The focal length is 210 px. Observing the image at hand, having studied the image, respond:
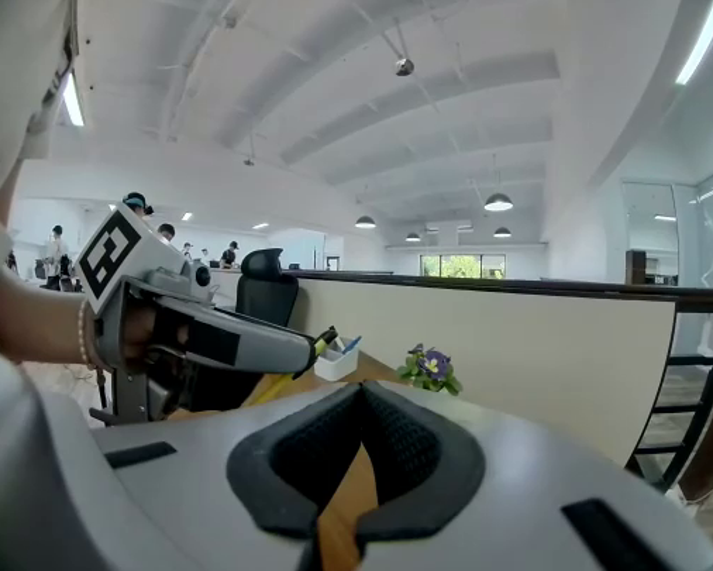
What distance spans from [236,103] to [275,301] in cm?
356.3

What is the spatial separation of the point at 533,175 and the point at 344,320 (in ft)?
18.551

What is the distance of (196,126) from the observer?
2733 millimetres

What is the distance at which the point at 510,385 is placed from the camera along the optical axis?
21.42 inches

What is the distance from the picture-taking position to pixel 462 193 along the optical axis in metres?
5.076

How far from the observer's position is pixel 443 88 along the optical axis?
7.326ft

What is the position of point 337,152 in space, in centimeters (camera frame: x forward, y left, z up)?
(415.7, 43.7, 288.4)

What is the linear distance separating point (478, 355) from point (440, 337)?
0.138 m

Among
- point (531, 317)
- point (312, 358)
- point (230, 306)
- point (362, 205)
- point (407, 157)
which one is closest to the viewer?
point (312, 358)

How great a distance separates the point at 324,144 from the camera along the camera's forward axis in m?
3.808

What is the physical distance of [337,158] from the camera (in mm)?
4365

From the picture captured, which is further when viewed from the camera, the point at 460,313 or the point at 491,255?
the point at 491,255

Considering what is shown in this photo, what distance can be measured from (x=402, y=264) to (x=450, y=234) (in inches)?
64.27

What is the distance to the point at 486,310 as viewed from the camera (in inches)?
23.41

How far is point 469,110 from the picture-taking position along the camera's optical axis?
2.532 meters

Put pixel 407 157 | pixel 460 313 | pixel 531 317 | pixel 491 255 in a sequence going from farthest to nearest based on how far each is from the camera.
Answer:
1. pixel 491 255
2. pixel 407 157
3. pixel 460 313
4. pixel 531 317

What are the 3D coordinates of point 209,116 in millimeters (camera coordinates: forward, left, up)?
(2582, 2539, 2814)

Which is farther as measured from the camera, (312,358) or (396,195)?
(396,195)

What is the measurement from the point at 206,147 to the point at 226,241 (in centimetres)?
231.0

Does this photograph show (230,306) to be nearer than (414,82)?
Yes

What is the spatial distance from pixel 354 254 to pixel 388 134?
129.93 inches

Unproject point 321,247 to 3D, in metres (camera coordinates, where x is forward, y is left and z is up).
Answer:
(5.850, 0.970, 1.059)

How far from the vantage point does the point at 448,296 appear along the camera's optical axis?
0.669m
